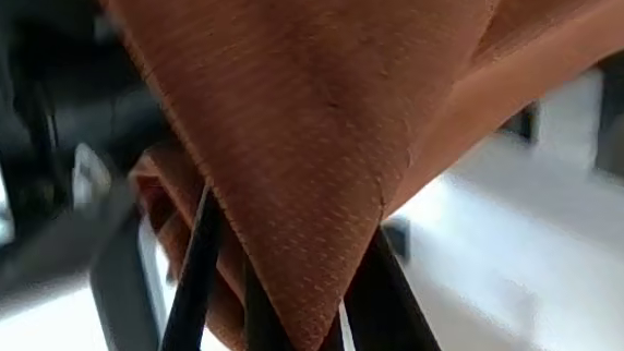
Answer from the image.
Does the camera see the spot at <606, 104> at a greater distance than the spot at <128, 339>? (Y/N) Y
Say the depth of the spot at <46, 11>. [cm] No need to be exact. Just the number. 52
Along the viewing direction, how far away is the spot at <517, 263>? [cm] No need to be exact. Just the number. 32
